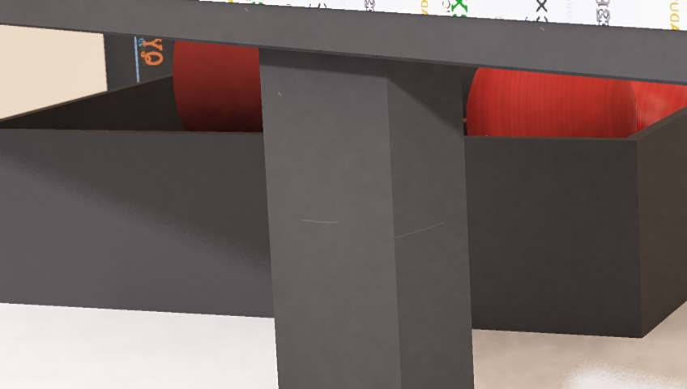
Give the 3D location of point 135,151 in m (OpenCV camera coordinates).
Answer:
(-0.085, -0.018, 0.875)

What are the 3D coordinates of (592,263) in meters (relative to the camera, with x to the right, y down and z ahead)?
(0.094, 0.026, 0.802)

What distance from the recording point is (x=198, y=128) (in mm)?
950

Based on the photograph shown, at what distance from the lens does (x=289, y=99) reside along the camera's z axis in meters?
0.57

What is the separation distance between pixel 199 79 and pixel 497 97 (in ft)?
0.43

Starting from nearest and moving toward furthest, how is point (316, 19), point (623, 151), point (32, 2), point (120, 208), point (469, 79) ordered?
1. point (316, 19)
2. point (32, 2)
3. point (623, 151)
4. point (120, 208)
5. point (469, 79)

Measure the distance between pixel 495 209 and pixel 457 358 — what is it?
0.833 feet

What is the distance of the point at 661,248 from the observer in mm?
820

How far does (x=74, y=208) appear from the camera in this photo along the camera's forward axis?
892 mm

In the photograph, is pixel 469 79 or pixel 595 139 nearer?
pixel 595 139

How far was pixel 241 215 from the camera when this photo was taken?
2.822ft

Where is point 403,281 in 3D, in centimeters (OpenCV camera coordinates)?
(1.6, 2.2, 55.0)

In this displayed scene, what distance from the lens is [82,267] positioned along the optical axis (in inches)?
35.28

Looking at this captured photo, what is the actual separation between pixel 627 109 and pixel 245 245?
195 mm

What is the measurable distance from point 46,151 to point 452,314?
368mm

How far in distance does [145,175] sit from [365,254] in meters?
0.33

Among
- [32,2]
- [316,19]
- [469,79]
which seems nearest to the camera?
[316,19]

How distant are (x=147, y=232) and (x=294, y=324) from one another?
300 mm

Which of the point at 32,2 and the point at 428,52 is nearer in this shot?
the point at 428,52

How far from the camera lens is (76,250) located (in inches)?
35.26

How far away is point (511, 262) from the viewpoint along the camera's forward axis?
815 millimetres

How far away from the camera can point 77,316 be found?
2.900 ft
